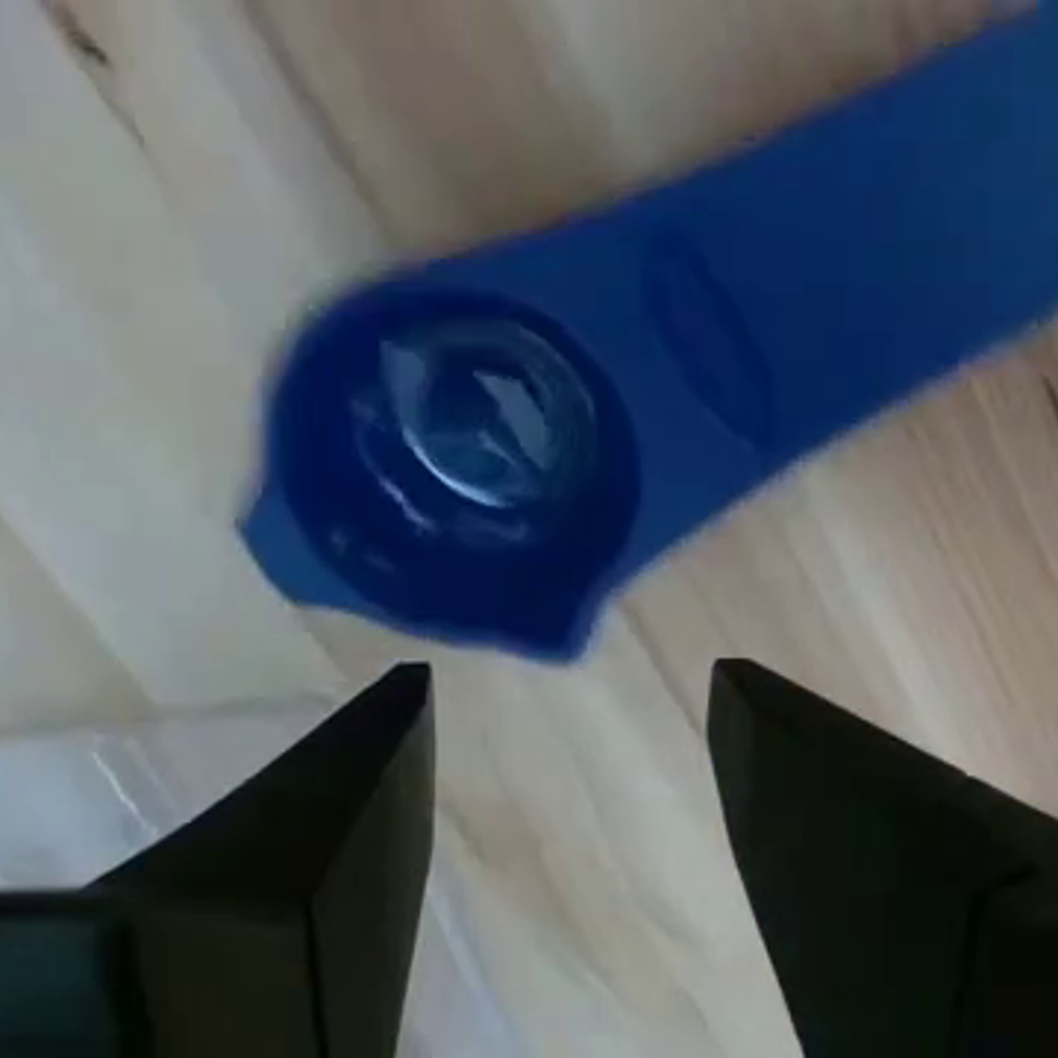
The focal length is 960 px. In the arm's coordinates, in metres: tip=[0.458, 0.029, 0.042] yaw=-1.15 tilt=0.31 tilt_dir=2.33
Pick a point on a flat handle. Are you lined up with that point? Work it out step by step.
Flat handle: at (944, 192)
Going straight down, the gripper lands at: (619, 569)
Offset right in the picture ≈ 0.035 m
Offset up in the picture ≈ 0.053 m
Picture right, in the arm's axes = (cos(yaw), sin(yaw)) = (cos(-1.15), sin(-1.15)) = (0.408, -0.913)
Picture up, in the arm's axes = (-sin(yaw), cos(yaw)) = (0.913, 0.408)
Move = offset right · picture right + offset up · picture up = 0.035 · (0.408, -0.913) + 0.053 · (0.913, 0.408) = (0.063, -0.010) m
New position = tip + move = (0.458, 0.029) + (0.063, -0.010) = (0.521, 0.019) m
Length of the move = √(0.063² + (-0.010)²) = 0.064 m
Lined up (within 0.02 m)? 0.064 ≥ 0.02, so no
